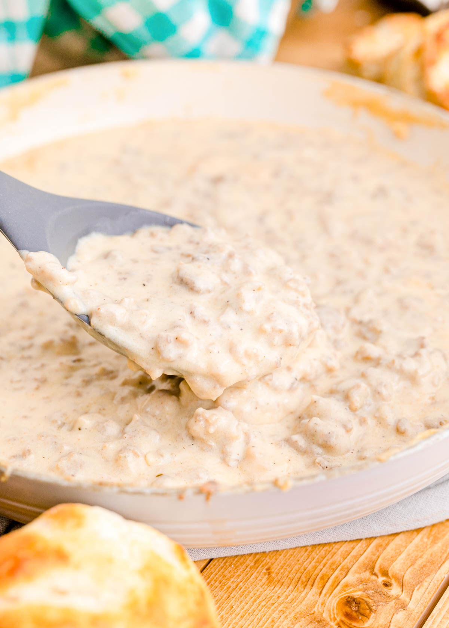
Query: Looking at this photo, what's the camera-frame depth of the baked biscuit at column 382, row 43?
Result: Approximately 639 millimeters.
